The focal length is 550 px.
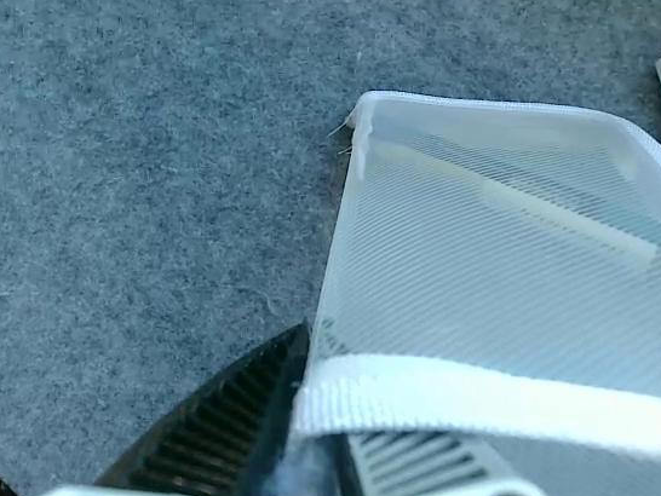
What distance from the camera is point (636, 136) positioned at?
0.911 feet

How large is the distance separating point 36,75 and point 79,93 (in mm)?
24

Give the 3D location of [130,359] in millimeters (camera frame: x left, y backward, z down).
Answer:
(95, -257, 53)

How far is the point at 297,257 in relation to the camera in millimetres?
266

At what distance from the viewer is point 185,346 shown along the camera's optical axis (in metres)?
0.258

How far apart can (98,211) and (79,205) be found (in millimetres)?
10

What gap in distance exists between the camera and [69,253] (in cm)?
26.5

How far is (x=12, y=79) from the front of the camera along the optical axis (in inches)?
10.98

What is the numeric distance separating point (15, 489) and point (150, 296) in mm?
107

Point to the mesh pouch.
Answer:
(509,274)

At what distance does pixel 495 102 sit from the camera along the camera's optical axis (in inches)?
10.97

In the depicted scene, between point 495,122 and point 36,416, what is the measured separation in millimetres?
263

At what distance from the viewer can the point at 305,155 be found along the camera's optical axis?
10.78 inches

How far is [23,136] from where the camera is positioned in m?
0.274

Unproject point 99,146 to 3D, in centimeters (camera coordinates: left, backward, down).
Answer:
(11.5, -27.3, -5.0)
